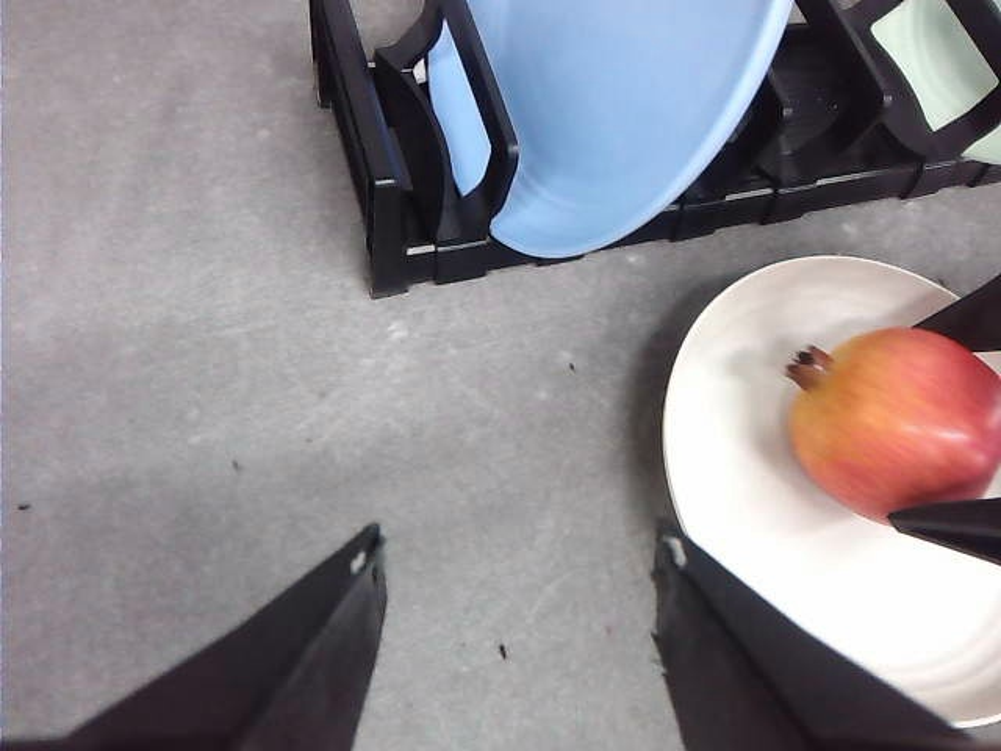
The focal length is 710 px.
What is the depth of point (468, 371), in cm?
31.6
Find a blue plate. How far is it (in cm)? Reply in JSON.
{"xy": [627, 93], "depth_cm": 27.5}
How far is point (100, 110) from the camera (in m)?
0.330
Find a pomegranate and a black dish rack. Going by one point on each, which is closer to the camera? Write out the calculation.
Pomegranate: pixel (895, 418), depth ~ 25.8 cm
Black dish rack: pixel (832, 133), depth ~ 36.1 cm
Compare the depths: 25.8 < 36.1
Closer to the camera: pomegranate
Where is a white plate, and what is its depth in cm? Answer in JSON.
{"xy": [904, 606], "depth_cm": 30.4}
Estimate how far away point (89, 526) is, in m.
0.262
